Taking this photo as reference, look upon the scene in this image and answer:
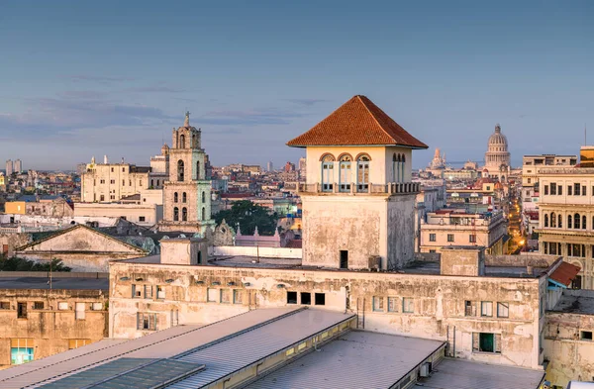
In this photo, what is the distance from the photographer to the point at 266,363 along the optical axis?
3197cm

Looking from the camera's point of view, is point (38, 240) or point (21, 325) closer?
point (21, 325)

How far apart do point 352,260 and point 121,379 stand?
67.7 feet

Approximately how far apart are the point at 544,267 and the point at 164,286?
856 inches

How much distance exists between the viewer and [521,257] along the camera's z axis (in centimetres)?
4956

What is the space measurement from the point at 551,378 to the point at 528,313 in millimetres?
4773

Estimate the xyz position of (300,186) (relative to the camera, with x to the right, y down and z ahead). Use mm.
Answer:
(196, -448, 46500)

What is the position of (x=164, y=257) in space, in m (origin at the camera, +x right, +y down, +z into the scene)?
(-7.40, 3.55, 46.06)

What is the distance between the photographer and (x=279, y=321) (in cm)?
3794

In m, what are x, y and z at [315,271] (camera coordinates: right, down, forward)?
(0.93, 3.94, 41.91)

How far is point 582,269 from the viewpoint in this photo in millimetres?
65188

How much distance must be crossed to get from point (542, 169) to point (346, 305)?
34079 millimetres

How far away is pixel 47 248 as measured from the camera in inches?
2840

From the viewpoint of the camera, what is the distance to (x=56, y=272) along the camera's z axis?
62.8 metres

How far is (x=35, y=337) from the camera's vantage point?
51.3 m

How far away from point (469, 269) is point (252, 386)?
14658mm

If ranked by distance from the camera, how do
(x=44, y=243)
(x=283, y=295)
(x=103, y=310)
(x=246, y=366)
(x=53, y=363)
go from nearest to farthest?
(x=246, y=366), (x=53, y=363), (x=283, y=295), (x=103, y=310), (x=44, y=243)

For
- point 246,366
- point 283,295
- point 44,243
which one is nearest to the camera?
point 246,366

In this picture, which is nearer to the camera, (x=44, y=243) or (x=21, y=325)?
(x=21, y=325)

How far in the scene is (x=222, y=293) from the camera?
143ft

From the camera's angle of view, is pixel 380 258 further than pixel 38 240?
No

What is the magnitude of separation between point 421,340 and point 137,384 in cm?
1741

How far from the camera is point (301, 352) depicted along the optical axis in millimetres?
34719
